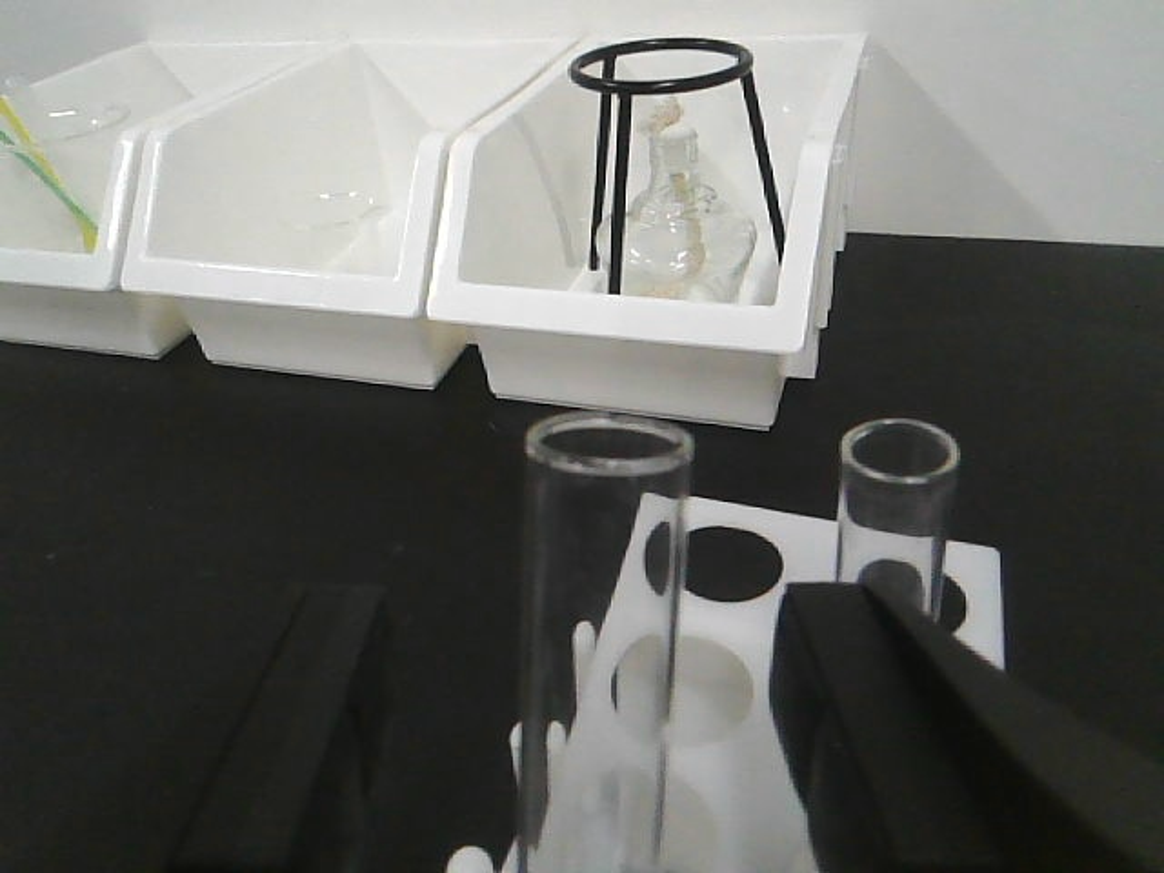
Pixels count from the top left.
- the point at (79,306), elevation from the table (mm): 30
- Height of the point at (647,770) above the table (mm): 114
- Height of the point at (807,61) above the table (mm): 100
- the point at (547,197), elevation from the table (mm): 61
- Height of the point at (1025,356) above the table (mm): 0
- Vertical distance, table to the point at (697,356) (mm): 38
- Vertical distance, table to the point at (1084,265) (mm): 0
